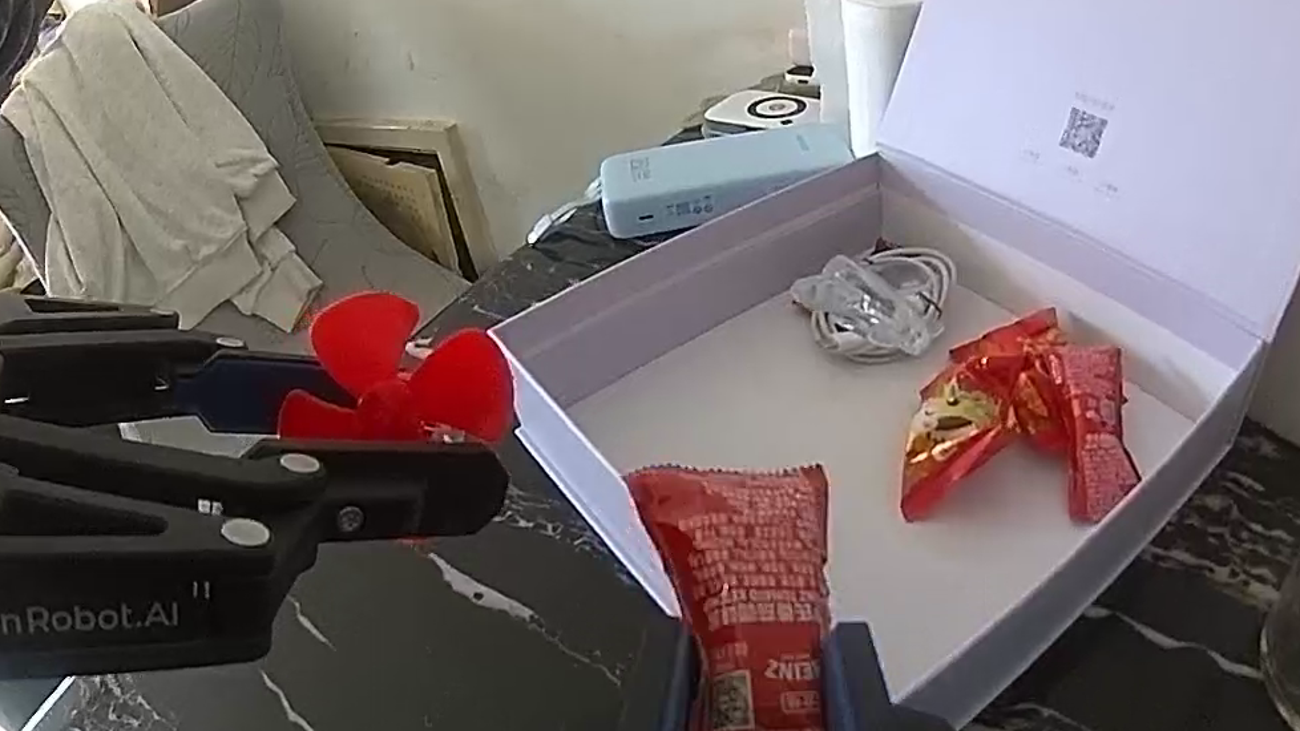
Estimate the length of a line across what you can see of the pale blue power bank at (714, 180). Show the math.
Physical size ≈ 15.0 cm
Edge pixels: (601, 201), (850, 155)
Size in pixels = √((850 − 601)² + (201 − 155)²) = 253 px
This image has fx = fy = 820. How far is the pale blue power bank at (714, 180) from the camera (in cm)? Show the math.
Depth = focal length × physical size / size in pixels = 820 × 15.0 / 253 = 48.6 cm
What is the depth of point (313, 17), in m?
0.91
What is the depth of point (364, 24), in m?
0.87
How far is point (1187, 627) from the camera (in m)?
0.26
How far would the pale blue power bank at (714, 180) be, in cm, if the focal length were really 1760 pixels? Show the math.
Depth = focal length × physical size / size in pixels = 1760 × 15.0 / 253 = 104.3 cm
